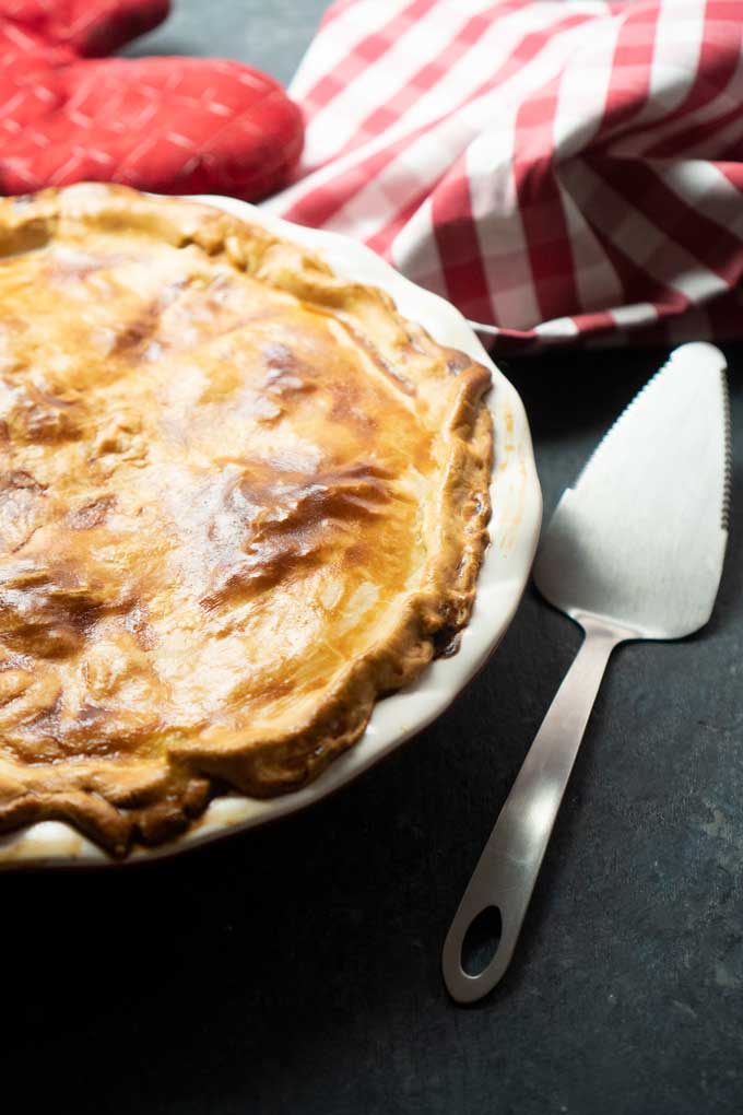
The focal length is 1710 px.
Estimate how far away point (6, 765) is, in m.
0.432
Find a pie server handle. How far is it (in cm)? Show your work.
Pixel: (529, 821)
Edge pixels: (459, 1001), (603, 620)
Size in pixels = sqrt((603 - 459)^2 + (1001 - 620)^2) = 407 px
Actual size ≈ 11.2 cm
Distance from the camera = focal length * actual size / size in pixels = 1710 * 11.2 / 407 = 47.1 cm
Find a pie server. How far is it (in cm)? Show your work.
Pixel: (617, 598)
Edge pixels: (457, 999), (710, 348)
Size in pixels = sqrt((710 - 457)^2 + (999 - 348)^2) = 698 px
Actual size ≈ 21.6 cm
Distance from the camera = focal length * actual size / size in pixels = 1710 * 21.6 / 698 = 52.9 cm
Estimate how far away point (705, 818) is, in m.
0.487
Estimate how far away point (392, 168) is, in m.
0.618
